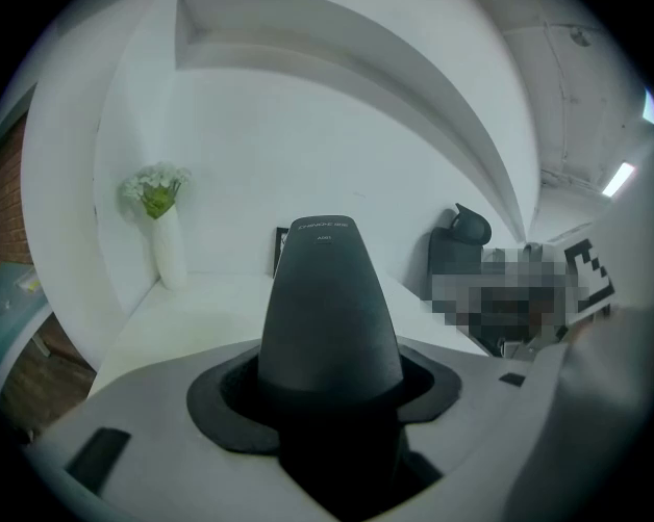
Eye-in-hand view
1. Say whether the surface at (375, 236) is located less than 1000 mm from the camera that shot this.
Yes
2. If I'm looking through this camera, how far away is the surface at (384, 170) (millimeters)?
The distance between the lens and the surface at (384, 170) is 450 mm.
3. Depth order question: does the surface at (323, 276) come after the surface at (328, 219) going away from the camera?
No
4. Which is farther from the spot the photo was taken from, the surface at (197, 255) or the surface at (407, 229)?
Of the pair the surface at (197, 255) and the surface at (407, 229), the one farther out is the surface at (407, 229).
